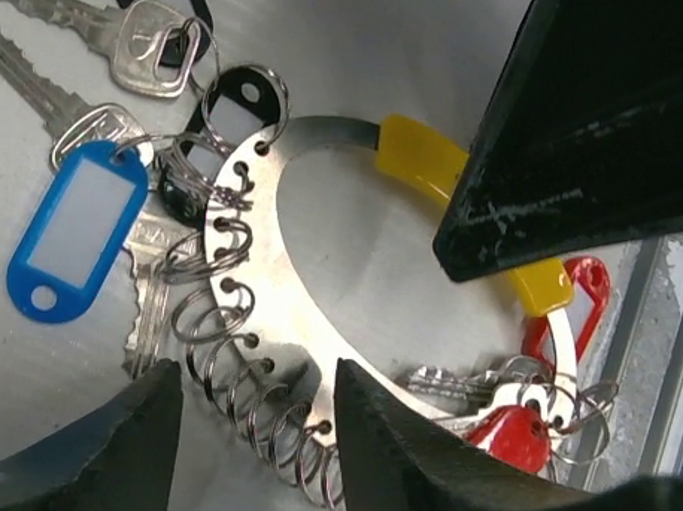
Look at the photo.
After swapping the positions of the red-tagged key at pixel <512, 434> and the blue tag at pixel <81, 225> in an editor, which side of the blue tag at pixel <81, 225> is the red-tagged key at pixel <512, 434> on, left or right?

Left

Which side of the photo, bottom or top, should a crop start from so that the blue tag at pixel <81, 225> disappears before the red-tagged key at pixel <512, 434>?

Top

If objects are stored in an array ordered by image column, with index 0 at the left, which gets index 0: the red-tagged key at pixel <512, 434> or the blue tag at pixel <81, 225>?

The blue tag

